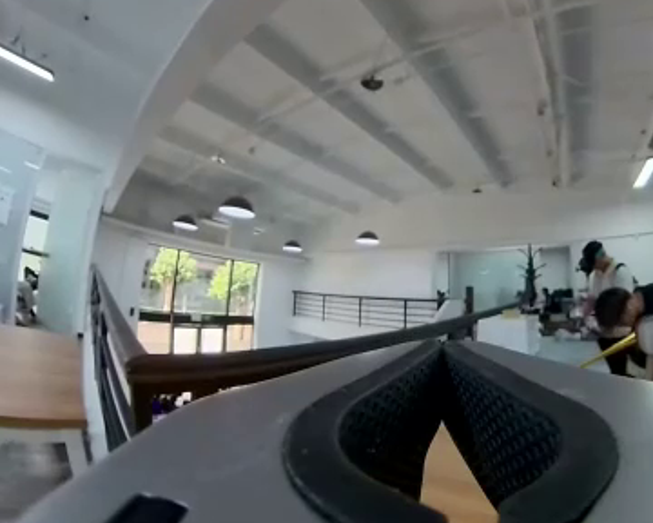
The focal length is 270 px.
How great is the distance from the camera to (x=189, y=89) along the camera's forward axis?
133.2 cm

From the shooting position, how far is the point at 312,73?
2.582 m

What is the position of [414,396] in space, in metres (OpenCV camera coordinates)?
(0.028, 0.049, 0.091)

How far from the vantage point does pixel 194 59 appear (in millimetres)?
1093

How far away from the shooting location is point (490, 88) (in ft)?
6.938

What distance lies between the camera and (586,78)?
1437 mm

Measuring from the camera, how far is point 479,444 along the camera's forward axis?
0.252 feet

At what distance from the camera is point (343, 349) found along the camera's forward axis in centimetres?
89.2

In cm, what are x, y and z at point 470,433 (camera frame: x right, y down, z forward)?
(4.5, 6.3, 8.3)

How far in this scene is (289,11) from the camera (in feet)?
6.110

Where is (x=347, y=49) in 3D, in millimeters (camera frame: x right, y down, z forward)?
(58, -1974, 2178)

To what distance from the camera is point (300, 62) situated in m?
2.452
